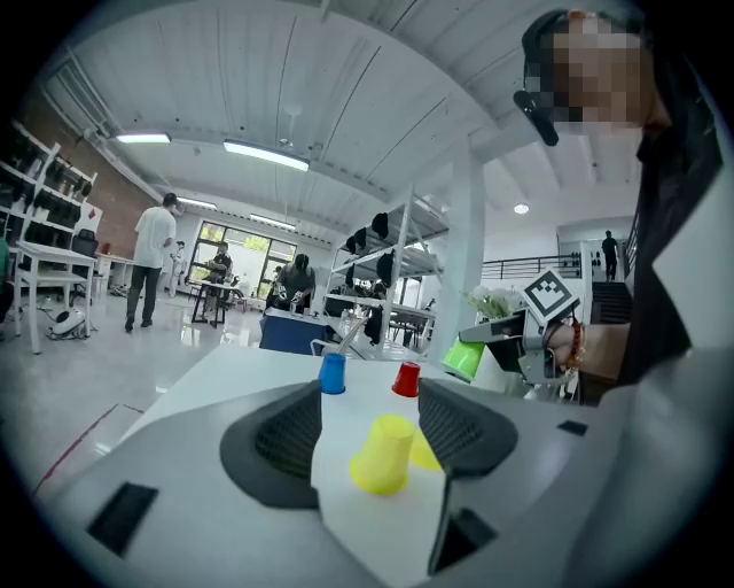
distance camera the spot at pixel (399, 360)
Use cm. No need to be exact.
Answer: 130
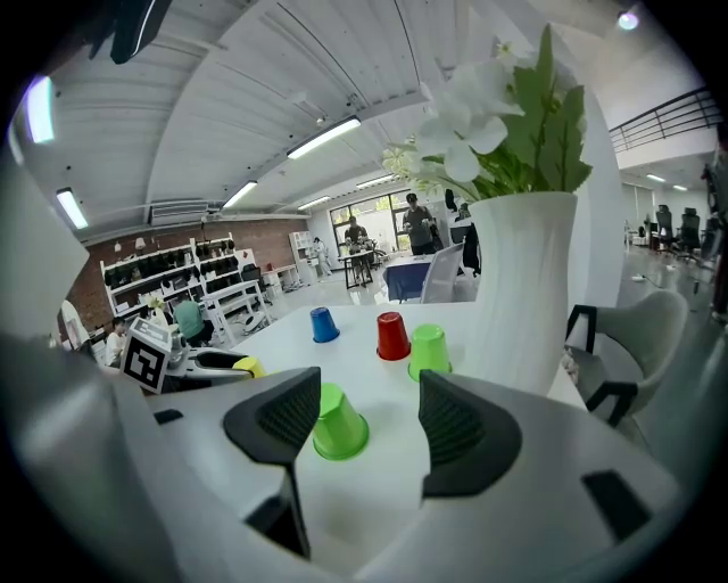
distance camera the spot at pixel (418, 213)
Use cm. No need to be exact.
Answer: 257
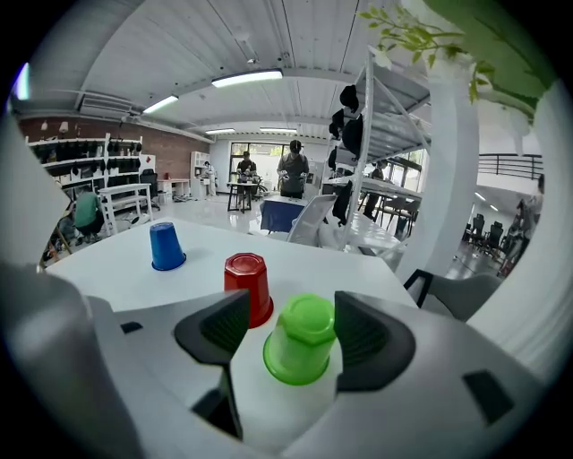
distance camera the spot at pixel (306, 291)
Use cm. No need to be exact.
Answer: 22
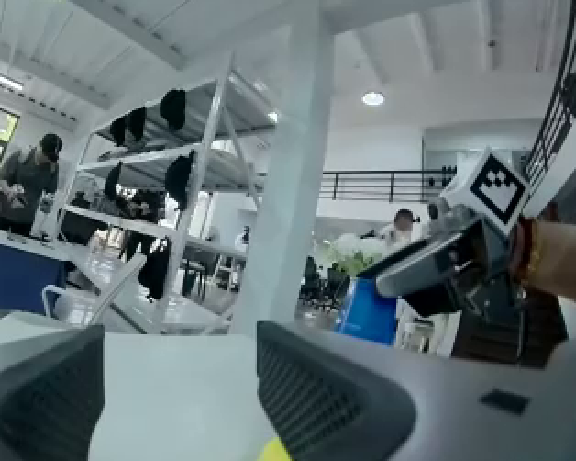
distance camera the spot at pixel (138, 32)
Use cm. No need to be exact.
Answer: 194
